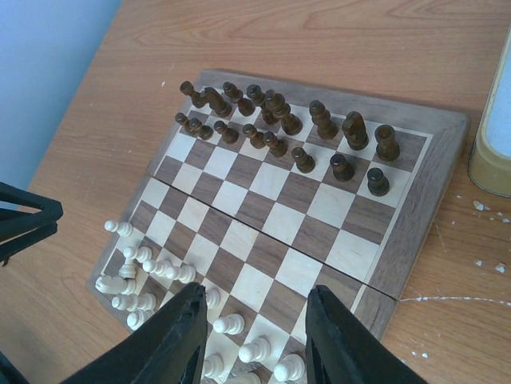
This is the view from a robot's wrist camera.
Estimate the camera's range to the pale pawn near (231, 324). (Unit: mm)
Approximately 238 mm.

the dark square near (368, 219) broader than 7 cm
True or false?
False.

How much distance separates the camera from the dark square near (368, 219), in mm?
Approximately 232 mm.

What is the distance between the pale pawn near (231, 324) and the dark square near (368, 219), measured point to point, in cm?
Approximately 13.0 cm.

